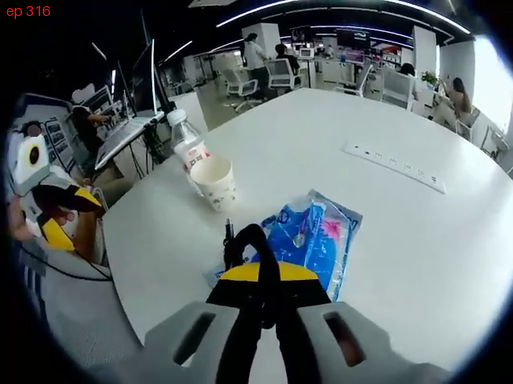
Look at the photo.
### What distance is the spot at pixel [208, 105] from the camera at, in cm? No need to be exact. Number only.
363

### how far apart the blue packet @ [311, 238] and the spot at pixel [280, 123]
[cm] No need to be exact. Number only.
43

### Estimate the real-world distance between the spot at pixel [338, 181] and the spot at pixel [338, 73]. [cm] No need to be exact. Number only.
459

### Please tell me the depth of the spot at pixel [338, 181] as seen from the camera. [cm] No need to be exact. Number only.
30

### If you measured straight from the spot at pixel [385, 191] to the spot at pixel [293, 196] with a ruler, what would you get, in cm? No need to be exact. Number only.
18

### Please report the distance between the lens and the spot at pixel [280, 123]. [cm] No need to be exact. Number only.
53

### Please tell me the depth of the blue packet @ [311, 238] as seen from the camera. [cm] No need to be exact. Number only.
19

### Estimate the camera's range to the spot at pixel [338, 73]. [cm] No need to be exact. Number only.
336

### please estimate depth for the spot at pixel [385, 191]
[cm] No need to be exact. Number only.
27

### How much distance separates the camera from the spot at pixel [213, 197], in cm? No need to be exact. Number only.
26

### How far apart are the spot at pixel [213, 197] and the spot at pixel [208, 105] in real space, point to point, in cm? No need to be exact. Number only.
413

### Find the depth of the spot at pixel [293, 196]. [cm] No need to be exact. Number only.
30

